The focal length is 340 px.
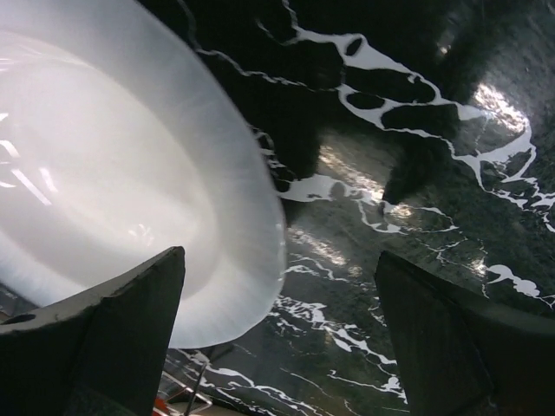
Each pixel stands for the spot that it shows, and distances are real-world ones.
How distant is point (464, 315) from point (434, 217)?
83 mm

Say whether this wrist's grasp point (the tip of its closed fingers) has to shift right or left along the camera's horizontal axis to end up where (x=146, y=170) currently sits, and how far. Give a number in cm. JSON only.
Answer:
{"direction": "left", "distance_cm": 6.6}

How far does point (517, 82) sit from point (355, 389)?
23.8 cm

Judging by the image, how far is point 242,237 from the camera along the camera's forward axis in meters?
0.142

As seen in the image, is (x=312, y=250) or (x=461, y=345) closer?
(x=461, y=345)

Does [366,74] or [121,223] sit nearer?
[366,74]

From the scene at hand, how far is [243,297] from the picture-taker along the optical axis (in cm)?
16.2

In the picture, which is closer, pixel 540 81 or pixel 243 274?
pixel 540 81

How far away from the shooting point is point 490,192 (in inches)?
5.44

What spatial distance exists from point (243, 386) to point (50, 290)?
0.190 meters

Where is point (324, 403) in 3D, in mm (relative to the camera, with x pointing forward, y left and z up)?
(292, -38, -166)

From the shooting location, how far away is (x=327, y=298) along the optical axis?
0.675 feet

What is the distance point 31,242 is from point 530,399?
23.7 cm

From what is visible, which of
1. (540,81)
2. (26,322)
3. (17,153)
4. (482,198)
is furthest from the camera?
(17,153)

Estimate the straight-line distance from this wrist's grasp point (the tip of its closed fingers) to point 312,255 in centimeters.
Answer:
4.2

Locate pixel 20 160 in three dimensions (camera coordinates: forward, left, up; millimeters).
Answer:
(186, 144, 28)

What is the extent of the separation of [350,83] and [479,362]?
0.099m

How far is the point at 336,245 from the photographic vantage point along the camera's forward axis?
0.178m

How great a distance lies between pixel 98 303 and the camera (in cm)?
8.5

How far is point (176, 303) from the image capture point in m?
0.137

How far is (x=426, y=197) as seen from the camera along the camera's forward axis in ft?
0.483

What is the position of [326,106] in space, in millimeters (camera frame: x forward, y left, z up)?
(134, -18, 42)

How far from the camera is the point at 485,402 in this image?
0.230 feet

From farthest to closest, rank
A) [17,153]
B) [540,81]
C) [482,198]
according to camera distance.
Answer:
[17,153]
[482,198]
[540,81]

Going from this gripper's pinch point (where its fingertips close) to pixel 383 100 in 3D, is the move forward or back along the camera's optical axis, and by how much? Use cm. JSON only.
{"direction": "back", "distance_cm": 2.2}

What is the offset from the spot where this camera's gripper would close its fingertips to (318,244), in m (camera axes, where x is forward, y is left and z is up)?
(0.032, -0.022, 0.002)

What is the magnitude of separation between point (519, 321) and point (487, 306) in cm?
1.4
